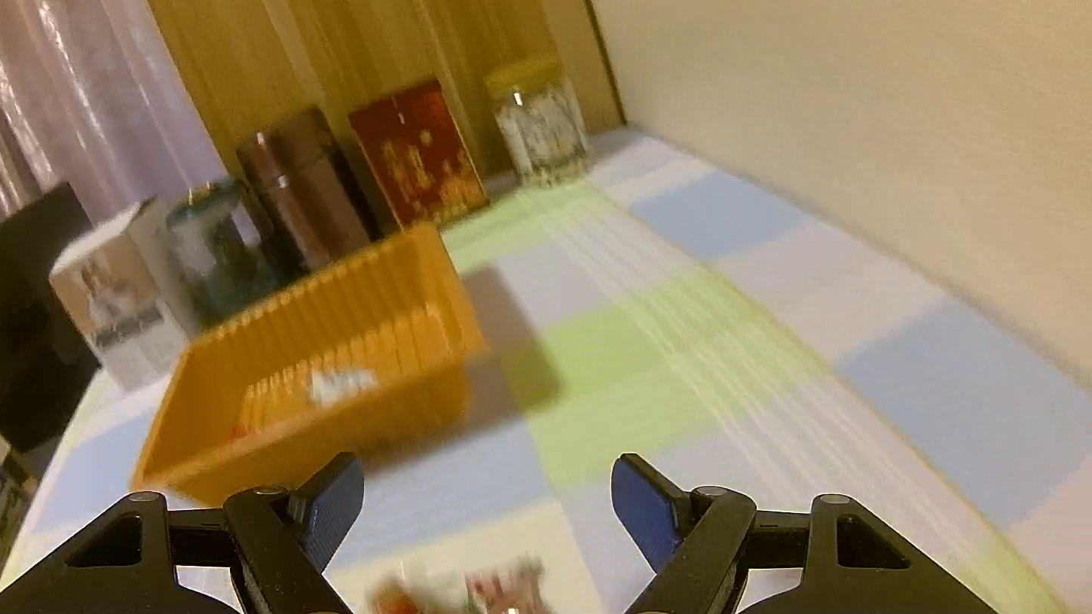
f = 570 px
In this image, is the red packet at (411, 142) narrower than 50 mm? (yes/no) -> No
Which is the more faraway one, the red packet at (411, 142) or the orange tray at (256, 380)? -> red packet
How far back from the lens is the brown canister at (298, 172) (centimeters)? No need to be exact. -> 57
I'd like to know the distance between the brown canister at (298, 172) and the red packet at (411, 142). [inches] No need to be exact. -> 5
